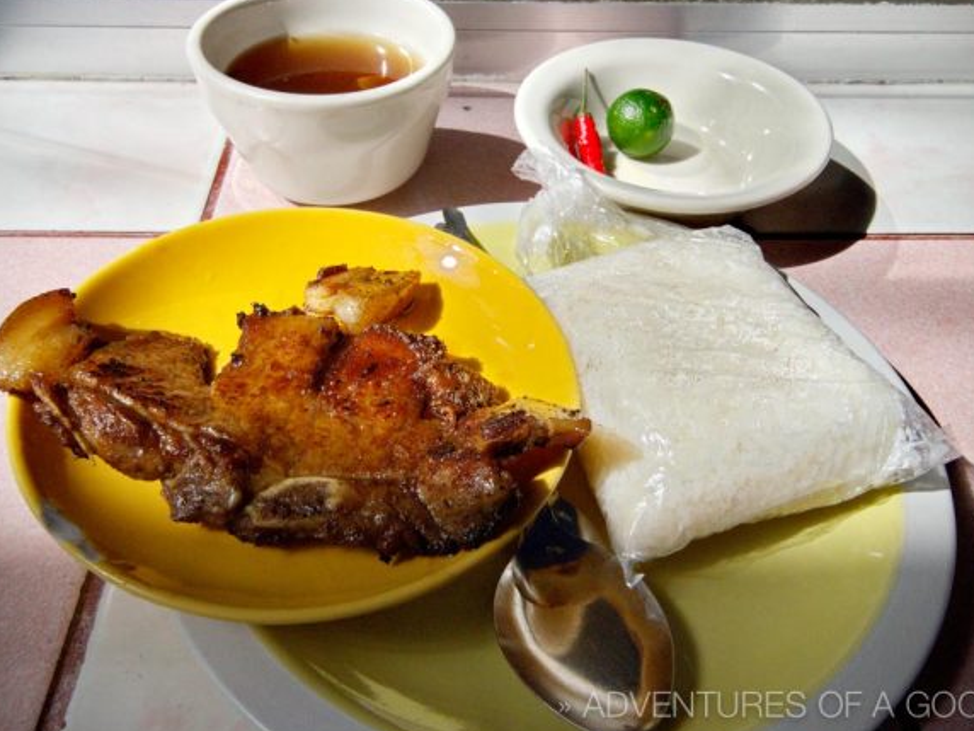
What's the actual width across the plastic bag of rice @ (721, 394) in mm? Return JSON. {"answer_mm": 111}
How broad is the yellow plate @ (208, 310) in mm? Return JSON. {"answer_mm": 143}
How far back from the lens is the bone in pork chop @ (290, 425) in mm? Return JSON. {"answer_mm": 294}
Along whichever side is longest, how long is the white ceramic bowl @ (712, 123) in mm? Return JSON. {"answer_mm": 120}
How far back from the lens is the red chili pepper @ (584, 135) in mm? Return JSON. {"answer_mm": 439}
